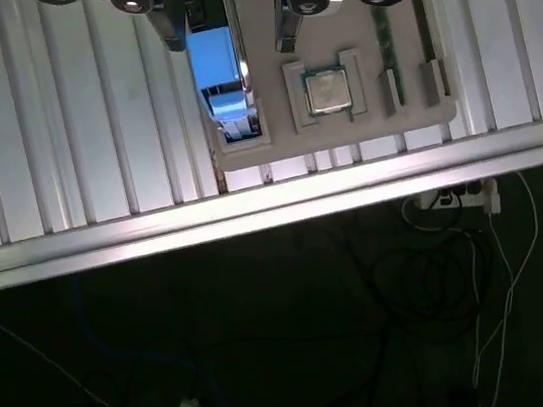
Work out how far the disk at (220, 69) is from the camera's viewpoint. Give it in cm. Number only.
18.4

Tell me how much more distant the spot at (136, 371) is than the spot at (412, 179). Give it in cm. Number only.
85.3

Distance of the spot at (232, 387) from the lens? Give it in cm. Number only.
120.6

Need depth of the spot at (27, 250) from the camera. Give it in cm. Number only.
34.5

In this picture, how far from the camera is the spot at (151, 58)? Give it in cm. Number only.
33.9

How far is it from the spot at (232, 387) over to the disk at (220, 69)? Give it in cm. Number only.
119.6

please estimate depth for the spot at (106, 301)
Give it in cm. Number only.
119.6

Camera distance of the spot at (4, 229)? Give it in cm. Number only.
34.5

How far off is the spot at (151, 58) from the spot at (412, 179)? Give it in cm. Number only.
25.0

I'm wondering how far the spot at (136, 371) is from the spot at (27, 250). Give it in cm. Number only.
99.4

